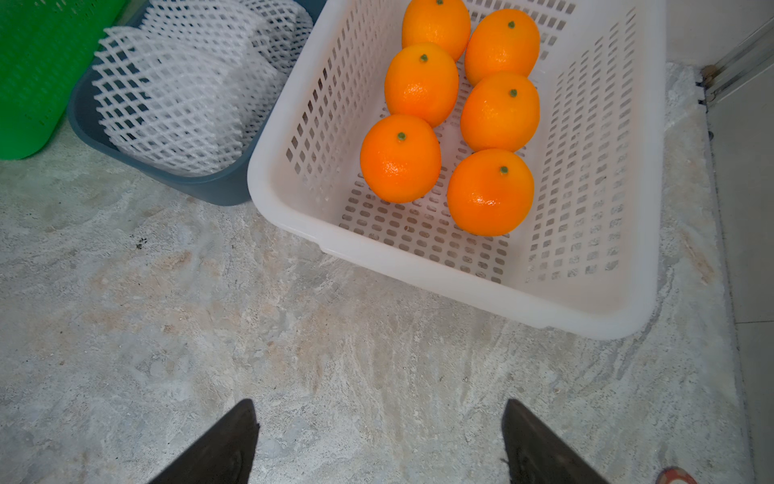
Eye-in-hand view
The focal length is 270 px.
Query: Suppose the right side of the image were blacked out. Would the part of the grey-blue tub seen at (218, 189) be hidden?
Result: no
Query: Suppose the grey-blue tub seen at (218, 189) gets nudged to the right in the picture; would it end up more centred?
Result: yes
